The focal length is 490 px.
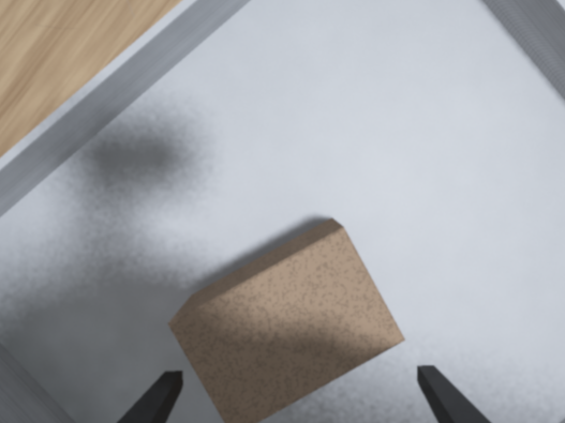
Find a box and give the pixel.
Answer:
[284, 326]

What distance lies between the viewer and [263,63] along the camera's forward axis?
8.50 inches

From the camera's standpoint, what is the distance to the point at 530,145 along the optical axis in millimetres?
217

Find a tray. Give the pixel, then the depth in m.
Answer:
(376,133), 0.217 m

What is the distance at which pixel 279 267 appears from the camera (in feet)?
0.576

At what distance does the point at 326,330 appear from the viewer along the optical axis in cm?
17.7

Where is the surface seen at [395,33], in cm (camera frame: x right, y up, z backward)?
(5.0, 8.0, -21.5)

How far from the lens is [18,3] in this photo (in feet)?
0.716

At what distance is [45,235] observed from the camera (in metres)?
0.221

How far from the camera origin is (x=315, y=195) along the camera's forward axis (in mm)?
219

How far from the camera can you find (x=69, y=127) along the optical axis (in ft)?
0.629

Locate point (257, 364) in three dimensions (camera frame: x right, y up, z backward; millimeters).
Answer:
(-9, -55, -178)

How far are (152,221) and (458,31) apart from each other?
0.161m
